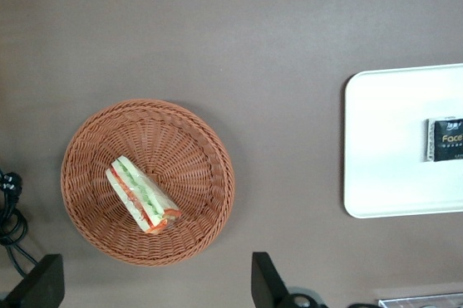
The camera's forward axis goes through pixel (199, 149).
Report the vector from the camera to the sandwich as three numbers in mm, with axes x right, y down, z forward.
(-92, 71, 506)
